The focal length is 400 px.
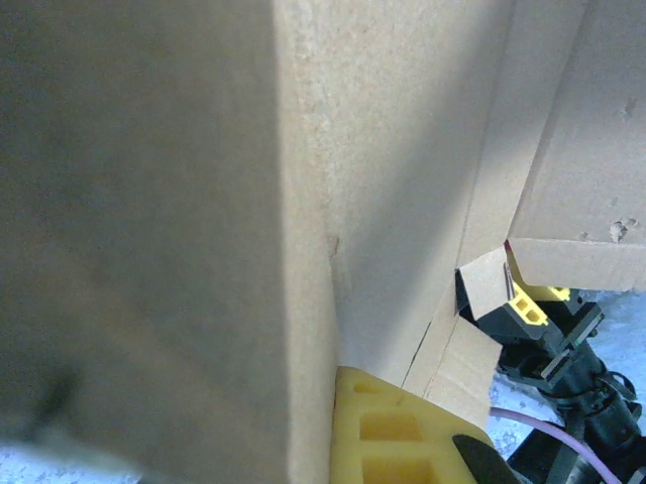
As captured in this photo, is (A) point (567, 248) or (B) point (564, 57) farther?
(A) point (567, 248)

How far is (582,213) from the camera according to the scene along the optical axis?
278 millimetres

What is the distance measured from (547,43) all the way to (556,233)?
0.480ft

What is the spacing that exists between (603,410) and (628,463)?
4.8 centimetres

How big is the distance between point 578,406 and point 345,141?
14.29 inches

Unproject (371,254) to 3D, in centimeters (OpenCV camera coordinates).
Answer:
(1.5, 0.4, 12.4)

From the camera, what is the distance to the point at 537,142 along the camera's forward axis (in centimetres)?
25.5

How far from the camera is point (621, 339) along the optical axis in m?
0.47

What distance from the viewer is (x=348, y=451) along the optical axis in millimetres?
60

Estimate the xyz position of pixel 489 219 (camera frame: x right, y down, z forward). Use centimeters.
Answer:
(12.1, -1.7, 28.8)

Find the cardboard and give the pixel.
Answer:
[404, 151]

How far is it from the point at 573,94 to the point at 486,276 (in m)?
0.15

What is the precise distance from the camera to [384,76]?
0.329 feet

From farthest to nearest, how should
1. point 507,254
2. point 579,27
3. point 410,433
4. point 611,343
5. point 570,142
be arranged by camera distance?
point 611,343 → point 507,254 → point 570,142 → point 579,27 → point 410,433

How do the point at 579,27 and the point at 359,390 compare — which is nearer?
the point at 359,390

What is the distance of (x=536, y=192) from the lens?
0.915 ft

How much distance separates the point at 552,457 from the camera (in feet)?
1.05

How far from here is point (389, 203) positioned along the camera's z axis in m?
0.13
